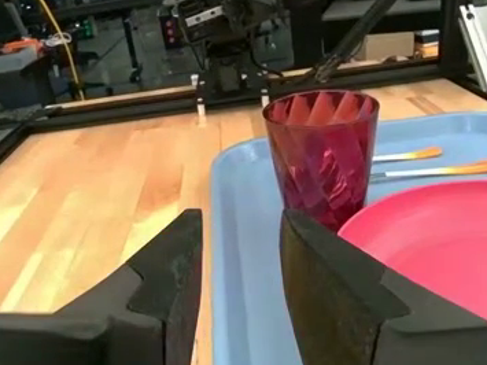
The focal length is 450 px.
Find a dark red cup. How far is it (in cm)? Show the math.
Pixel: (327, 158)
Endpoints: (273, 161), (371, 161)
Apparent size = 371 − 273 = 98 px
Real size ≈ 7.7 cm
Depth = focal length × real size ÷ apparent size = 450 × 7.7 ÷ 98 = 35.4 cm
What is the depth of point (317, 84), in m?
0.766
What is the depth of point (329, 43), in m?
1.115
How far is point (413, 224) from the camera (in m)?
0.368
